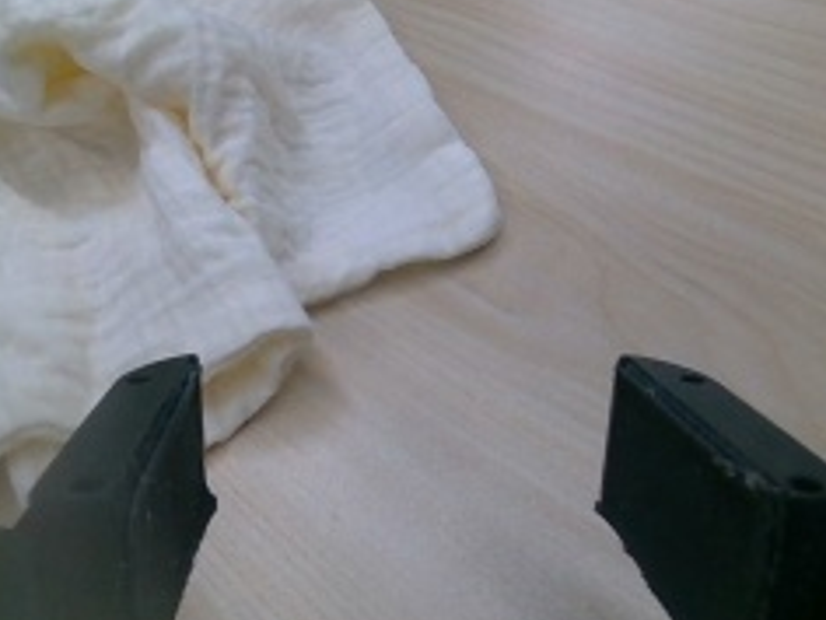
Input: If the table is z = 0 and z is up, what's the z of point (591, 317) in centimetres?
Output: about 0.0 cm
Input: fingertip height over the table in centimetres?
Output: about 4.3 cm
